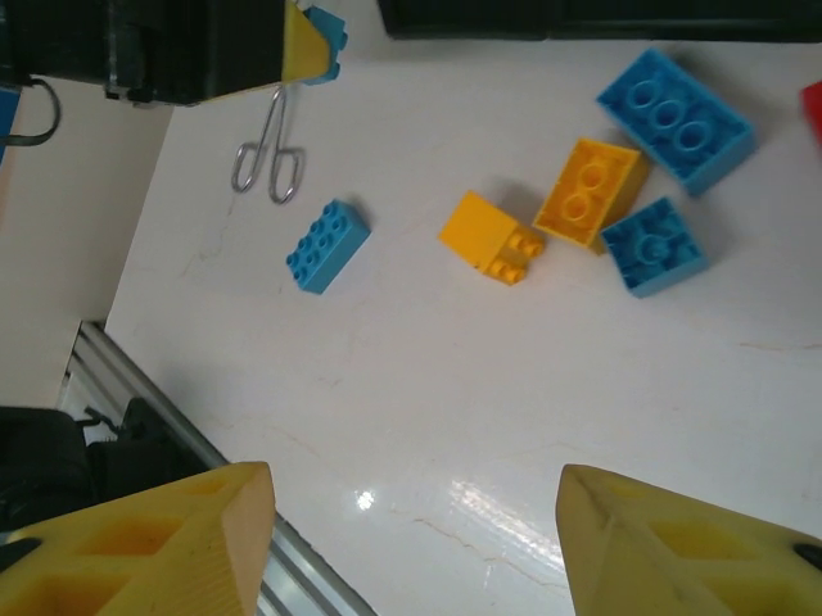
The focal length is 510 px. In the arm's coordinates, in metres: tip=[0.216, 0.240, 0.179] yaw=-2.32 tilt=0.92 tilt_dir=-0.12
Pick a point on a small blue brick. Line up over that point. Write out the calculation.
Small blue brick: pixel (655, 250)
Spot straight below the gripper: (644, 453)
Offset right in the picture ≈ 0.016 m
Offset up in the picture ≈ 0.089 m
Picture right, in the arm's axes = (cos(yaw), sin(yaw)) = (cos(-2.32), sin(-2.32)) = (-0.681, -0.732)
Picture up, in the arm's axes = (-sin(yaw), cos(yaw)) = (0.732, -0.681)
Move = offset right * picture right + offset up * picture up = 0.016 * (-0.681, -0.732) + 0.089 * (0.732, -0.681) = (0.054, -0.072) m
Target = tip + move = (0.216, 0.240) + (0.054, -0.072) = (0.270, 0.168) m
Length of the move = sqrt(0.054^2 + (-0.072)^2) = 0.090 m
Lined up before moving (within 0.02 m)? 0.090 >= 0.02, so no
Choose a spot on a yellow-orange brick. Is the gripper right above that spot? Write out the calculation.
Yellow-orange brick: pixel (604, 176)
Spot straight below the gripper: (644, 453)
Offset right in the picture ≈ 0.000 m
Offset up in the picture ≈ 0.125 m
Picture right, in the arm's axes = (cos(yaw), sin(yaw)) = (cos(-2.32), sin(-2.32)) = (-0.681, -0.732)
Picture up, in the arm's axes = (-sin(yaw), cos(yaw)) = (0.732, -0.681)
Move = offset right * picture right + offset up * picture up = 0.000 * (-0.681, -0.732) + 0.125 * (0.732, -0.681) = (0.091, -0.085) m
Target = tip + move = (0.216, 0.240) + (0.091, -0.085) = (0.307, 0.155) m
Length of the move = sqrt(0.091^2 + (-0.085)^2) = 0.125 m
Lined up (within 0.02 m)? 0.125 >= 0.02, so no
